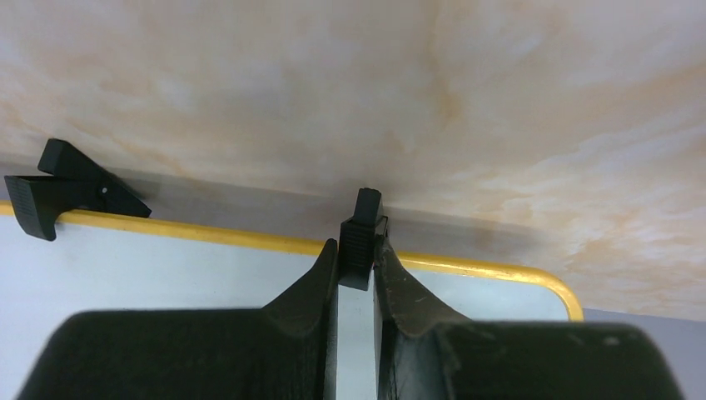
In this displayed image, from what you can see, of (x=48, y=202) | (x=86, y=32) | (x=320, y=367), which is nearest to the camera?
(x=320, y=367)

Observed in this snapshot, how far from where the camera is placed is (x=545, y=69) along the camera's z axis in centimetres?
8.0

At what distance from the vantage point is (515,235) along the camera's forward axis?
0.170 metres

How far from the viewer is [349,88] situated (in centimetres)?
9.7

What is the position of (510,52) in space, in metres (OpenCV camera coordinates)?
(0.033, -0.032, 0.078)

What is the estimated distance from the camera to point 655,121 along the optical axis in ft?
0.292

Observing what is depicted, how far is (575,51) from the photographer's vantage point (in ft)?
0.245

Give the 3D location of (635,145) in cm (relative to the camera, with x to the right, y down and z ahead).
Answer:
(7.7, -1.5, 9.8)

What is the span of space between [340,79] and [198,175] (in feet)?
0.339

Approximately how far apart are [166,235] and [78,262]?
0.049 metres

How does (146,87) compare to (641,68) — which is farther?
(146,87)

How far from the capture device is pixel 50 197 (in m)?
0.157

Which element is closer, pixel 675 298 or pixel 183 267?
pixel 183 267

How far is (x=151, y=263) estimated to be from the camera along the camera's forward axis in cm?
16.5

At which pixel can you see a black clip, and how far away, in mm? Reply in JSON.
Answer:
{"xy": [360, 229], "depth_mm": 134}

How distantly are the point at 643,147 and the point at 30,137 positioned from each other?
0.237m

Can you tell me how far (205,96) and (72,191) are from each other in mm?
106

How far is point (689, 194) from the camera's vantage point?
0.378 ft
